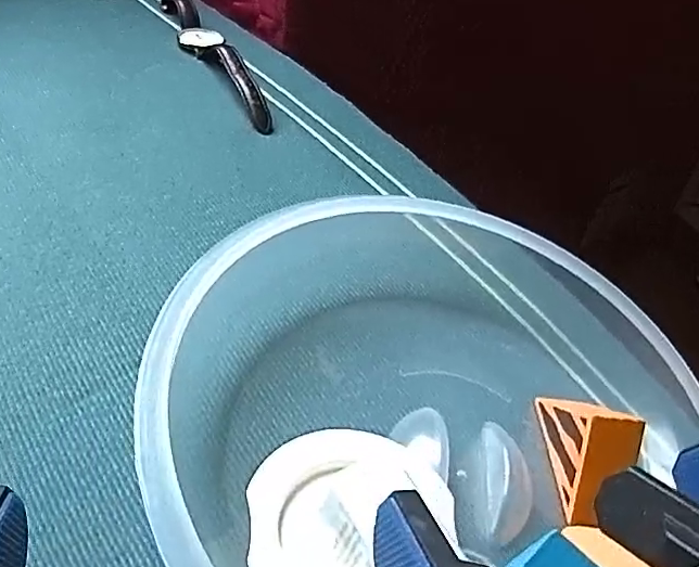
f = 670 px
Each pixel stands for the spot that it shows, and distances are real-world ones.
> need distance point (x=664, y=489) to point (x=223, y=383)
Use a full sentence.
Point (x=664, y=489) and point (x=223, y=383) sit about 14.6 centimeters from each other.
> need distance point (x=550, y=493) to point (x=255, y=286)
Use a full sentence.
Point (x=550, y=493) and point (x=255, y=286) sit about 13.6 centimeters from each other.
> need distance point (x=436, y=20) to point (x=228, y=175)
Use a full sentence.
Point (x=436, y=20) and point (x=228, y=175) sit about 29.3 centimeters from each other.
> Tell me the distance from the viewpoint to point (x=664, y=489). Use a full sentence.
The range from the camera to point (x=664, y=489) is 14.5 centimeters.
> Does point (x=550, y=493) sit beyond the 10 centimeters mark from the camera?
yes
> Could you figure out which of point (x=436, y=20) and point (x=223, y=383) is farther away? Use a full sentence.
Of point (x=436, y=20) and point (x=223, y=383), the more remote from the camera is point (x=436, y=20).
> Could you check which is nearer to the camera, point (x=255, y=286) or point (x=228, y=175)? Use a full sentence.
Comparing how far point (x=255, y=286) and point (x=228, y=175) are from the camera, the nearer is point (x=255, y=286).
> How far does point (x=385, y=291) lie from the point of view of this shot? Use a full sentence.
The depth of point (x=385, y=291) is 28.7 centimeters.
